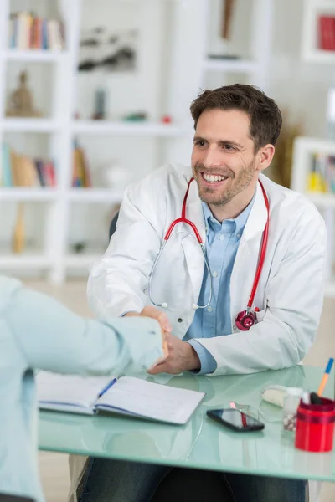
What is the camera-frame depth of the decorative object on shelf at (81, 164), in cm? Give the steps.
Edge pixels: (76, 141), (76, 187)
Real size parallel to the image plane ≈ 33.7 cm
Size in the image = 187 - 141 = 46 px
Focal length ≈ 1230 px
Distance from the camera = focal length * real size / size in the image = 1230 * 33.7 / 46 = 901.1 cm
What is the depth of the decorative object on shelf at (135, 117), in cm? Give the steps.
Edge pixels: (123, 117), (147, 116)
Real size parallel to the image plane ≈ 17.5 cm
Size in the image = sqrt((147 - 123)^2 + (117 - 116)^2) = 24 px
Distance from the camera = focal length * real size / size in the image = 1230 * 17.5 / 24 = 896.9 cm
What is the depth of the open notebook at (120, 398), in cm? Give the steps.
Edge pixels: (36, 385), (199, 404)
Real size parallel to the image plane ≈ 34.6 cm
Size in the image = sqrt((199 - 36)^2 + (404 - 385)^2) = 164 px
Distance from the camera = focal length * real size / size in the image = 1230 * 34.6 / 164 = 259.5 cm
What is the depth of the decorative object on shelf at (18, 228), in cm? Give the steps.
Edge pixels: (18, 203), (18, 253)
Real size parallel to the image plane ≈ 35.5 cm
Size in the image = 253 - 203 = 50 px
Distance from the camera = focal length * real size / size in the image = 1230 * 35.5 / 50 = 873.3 cm
